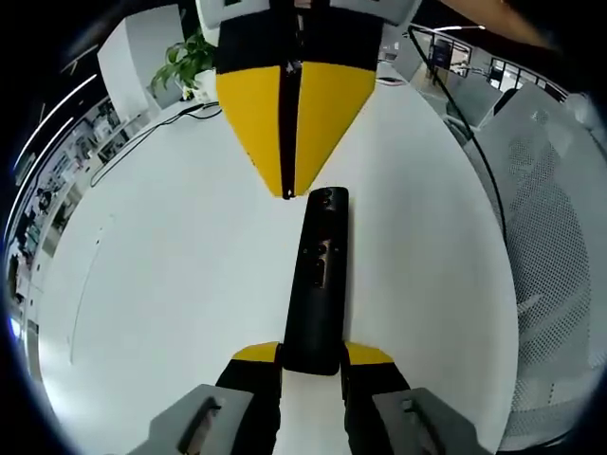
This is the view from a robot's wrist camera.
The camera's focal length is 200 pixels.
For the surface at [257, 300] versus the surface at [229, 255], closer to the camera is the surface at [257, 300].
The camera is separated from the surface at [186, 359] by 12.0 cm.
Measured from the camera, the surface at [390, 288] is 14.5 cm away.
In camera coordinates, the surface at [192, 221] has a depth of 19.6 cm.
